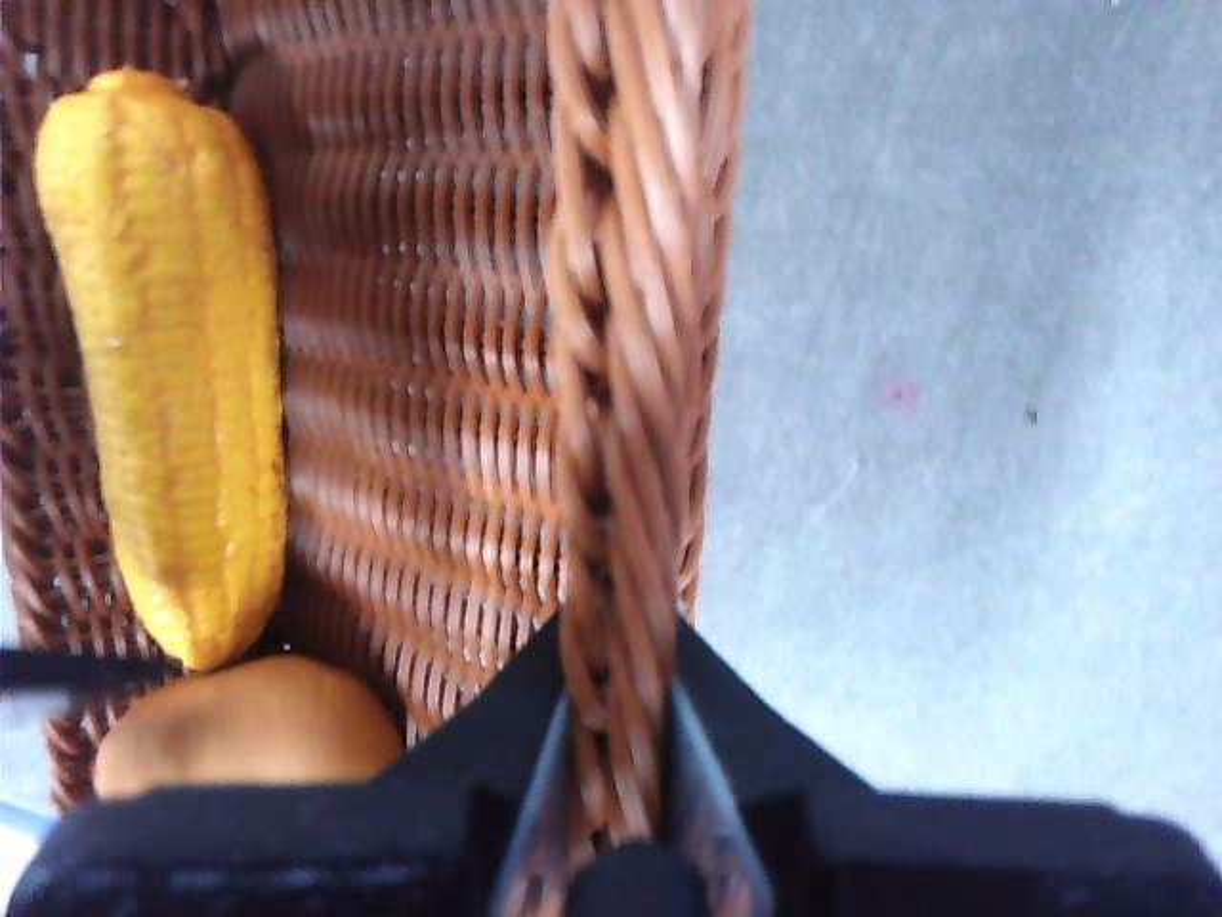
- camera depth of the basket (centimeters): 17
- the yellow corn cob longest visible dimension (centimeters): 13
- the basket at (503,172)–the yellow corn cob at (149,190) distance (centimeters): 8
